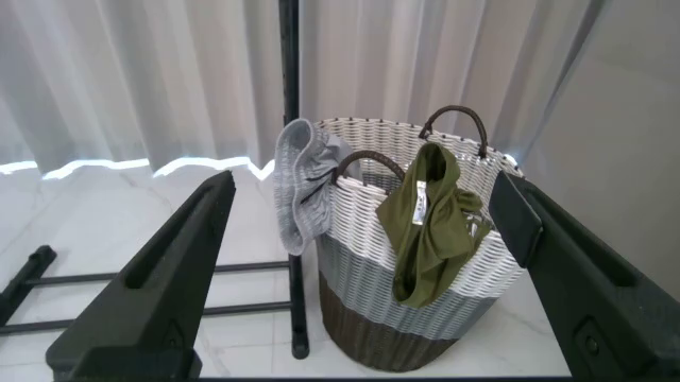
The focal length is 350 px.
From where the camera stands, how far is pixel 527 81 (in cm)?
145.4

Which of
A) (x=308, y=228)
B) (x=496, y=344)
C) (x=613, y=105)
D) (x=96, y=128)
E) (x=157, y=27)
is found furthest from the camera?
(x=96, y=128)

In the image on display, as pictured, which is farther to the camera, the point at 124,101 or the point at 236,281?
the point at 124,101

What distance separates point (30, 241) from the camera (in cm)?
106.7

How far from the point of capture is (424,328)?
658 millimetres

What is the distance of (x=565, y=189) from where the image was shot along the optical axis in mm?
1160

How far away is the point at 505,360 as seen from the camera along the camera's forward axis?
816 mm

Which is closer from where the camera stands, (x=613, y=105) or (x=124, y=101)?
(x=613, y=105)

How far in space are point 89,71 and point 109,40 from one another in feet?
0.530

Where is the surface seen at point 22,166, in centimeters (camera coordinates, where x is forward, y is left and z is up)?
(137.2, 125.9, 10.3)

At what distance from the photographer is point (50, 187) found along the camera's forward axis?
1.296 meters

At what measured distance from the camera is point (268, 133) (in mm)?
1400

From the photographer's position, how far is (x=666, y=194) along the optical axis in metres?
0.871

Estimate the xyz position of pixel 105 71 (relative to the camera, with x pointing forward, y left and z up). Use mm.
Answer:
(1233, 830, 435)

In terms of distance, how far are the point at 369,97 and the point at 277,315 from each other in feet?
3.001

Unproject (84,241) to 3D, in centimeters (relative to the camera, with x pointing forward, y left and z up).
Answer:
(107.8, 79.2, -15.8)

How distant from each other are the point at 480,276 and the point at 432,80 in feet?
3.466

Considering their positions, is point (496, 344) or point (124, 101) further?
point (124, 101)

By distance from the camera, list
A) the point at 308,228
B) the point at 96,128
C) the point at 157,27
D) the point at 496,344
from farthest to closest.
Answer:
the point at 96,128
the point at 157,27
the point at 496,344
the point at 308,228

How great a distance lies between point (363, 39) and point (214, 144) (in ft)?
2.407

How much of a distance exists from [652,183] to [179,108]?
5.132 ft

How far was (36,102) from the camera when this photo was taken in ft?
4.122

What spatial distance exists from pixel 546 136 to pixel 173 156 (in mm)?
1484
